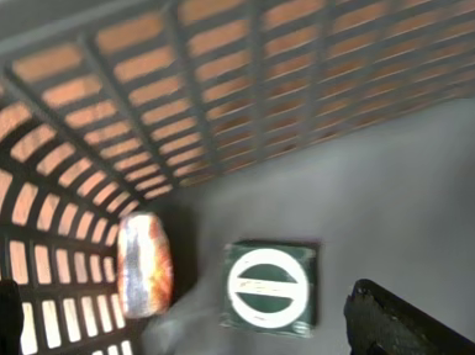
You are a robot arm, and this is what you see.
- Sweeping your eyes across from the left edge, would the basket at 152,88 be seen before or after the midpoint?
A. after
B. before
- B.
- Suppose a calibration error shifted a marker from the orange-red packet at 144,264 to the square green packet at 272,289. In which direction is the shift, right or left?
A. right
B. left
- A.
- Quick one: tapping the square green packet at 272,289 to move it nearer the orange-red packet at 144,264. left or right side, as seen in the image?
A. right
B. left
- A.
